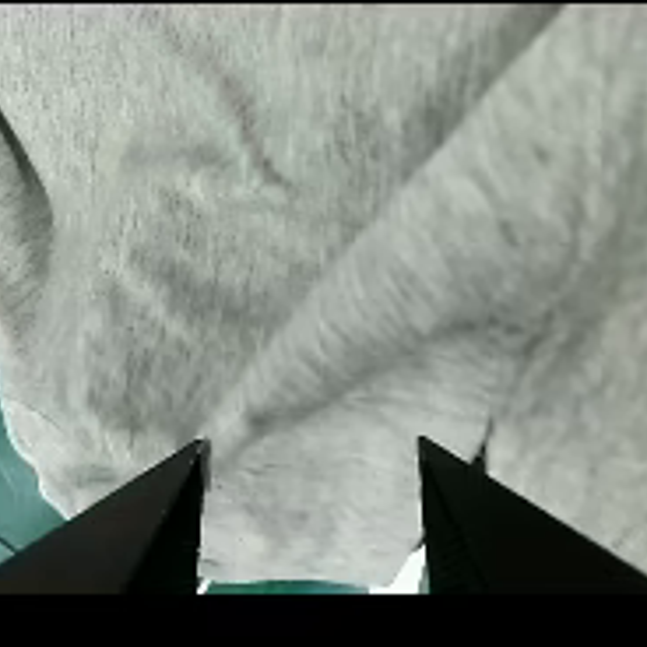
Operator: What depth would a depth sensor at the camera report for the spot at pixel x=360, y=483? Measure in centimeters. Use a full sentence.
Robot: The distance from the camera to the spot at pixel x=360, y=483 is 26.9 cm.
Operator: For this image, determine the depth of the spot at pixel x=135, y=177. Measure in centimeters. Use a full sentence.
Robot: As far as I can tell, the spot at pixel x=135, y=177 is 27.1 cm from the camera.
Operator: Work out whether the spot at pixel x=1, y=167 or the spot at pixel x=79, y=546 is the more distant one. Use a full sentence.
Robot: Comparing how far the spot at pixel x=1, y=167 and the spot at pixel x=79, y=546 are from the camera, the farther is the spot at pixel x=1, y=167.
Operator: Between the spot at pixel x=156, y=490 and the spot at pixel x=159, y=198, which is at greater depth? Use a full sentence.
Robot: When the spot at pixel x=156, y=490 and the spot at pixel x=159, y=198 are compared by camera distance, the farther is the spot at pixel x=159, y=198.
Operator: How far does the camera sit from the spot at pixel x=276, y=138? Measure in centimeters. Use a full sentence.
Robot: Measured from the camera, the spot at pixel x=276, y=138 is 24.2 cm away.
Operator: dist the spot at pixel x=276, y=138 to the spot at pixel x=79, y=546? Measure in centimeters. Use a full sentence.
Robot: The segment joining the spot at pixel x=276, y=138 and the spot at pixel x=79, y=546 has a length of 15.7 cm.
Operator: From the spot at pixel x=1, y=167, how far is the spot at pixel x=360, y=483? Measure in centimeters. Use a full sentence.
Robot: In the real scene, the spot at pixel x=1, y=167 and the spot at pixel x=360, y=483 are separated by 17.8 cm, point to point.
